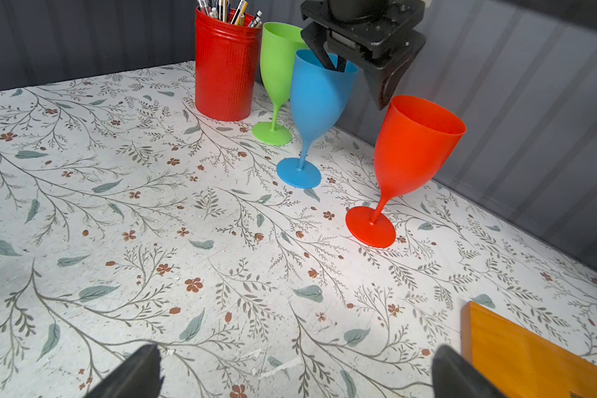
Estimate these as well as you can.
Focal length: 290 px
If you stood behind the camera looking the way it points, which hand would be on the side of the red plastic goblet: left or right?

right

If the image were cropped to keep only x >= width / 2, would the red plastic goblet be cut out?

no

